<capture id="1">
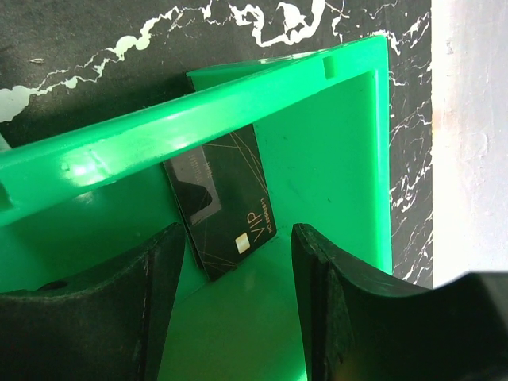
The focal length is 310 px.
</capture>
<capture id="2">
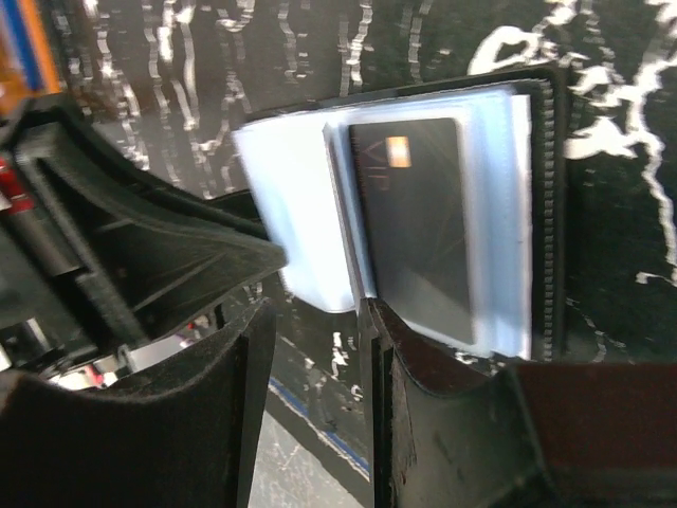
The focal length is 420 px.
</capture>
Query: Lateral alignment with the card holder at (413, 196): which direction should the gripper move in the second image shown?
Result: Right
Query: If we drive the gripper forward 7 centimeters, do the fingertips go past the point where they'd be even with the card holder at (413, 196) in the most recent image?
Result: Yes
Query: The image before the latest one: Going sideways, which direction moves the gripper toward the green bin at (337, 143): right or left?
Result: Right
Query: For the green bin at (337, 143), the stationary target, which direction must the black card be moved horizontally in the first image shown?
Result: Right
